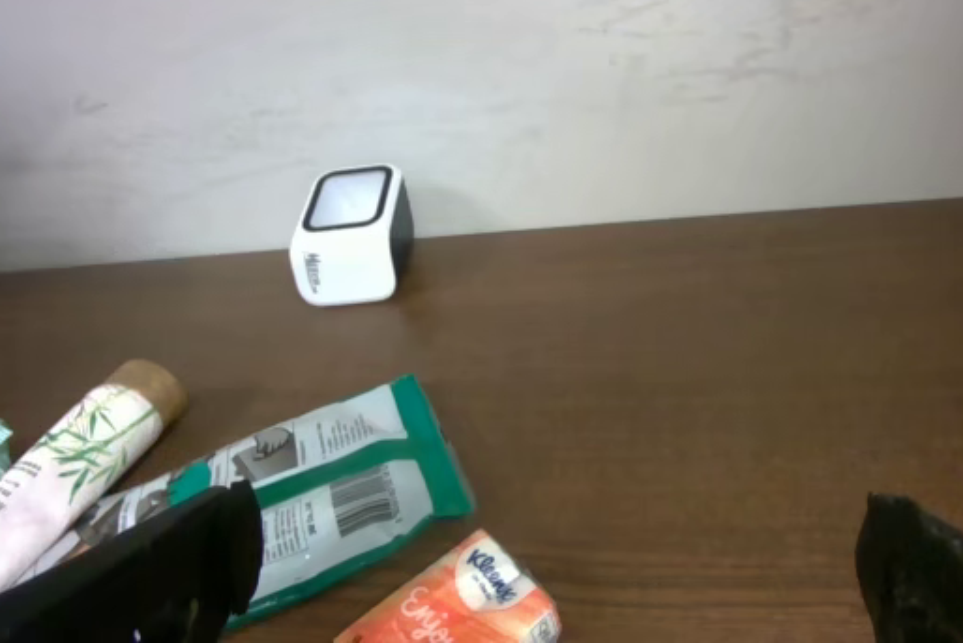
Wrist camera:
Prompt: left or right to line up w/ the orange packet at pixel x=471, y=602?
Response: left

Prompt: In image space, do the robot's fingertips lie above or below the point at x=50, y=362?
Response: Below.

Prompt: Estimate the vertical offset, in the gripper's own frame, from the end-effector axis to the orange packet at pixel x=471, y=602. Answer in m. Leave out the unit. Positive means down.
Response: 0.137

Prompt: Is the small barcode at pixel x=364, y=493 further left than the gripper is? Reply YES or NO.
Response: YES.

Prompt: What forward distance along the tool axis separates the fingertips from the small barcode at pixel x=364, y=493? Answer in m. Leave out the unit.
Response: 0.173

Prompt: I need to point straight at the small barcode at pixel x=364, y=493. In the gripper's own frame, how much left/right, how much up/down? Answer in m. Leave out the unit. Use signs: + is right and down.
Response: [-0.094, 0.150]

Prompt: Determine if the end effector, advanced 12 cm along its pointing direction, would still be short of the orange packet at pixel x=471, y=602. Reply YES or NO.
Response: NO.

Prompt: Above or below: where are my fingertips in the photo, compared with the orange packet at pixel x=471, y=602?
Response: Above.

